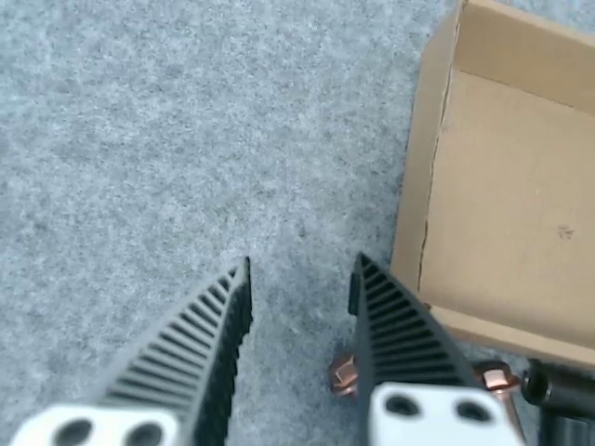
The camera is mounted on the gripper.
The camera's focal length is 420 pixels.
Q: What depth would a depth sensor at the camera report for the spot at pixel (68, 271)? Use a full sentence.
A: The depth of the spot at pixel (68, 271) is 16.6 cm.
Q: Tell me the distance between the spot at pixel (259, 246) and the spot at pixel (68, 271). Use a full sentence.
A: Taking depth into account, the spot at pixel (259, 246) and the spot at pixel (68, 271) are 7.6 cm apart.
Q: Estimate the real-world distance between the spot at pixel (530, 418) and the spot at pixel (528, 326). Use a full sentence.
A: A straight line from the spot at pixel (530, 418) to the spot at pixel (528, 326) would be 4.0 cm long.
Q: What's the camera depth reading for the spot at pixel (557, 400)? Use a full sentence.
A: The spot at pixel (557, 400) is at a depth of 17.5 cm.
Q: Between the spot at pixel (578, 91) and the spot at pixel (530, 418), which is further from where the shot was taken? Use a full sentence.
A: Of the spot at pixel (530, 418) and the spot at pixel (578, 91), the more distant from the viewpoint is the spot at pixel (578, 91).
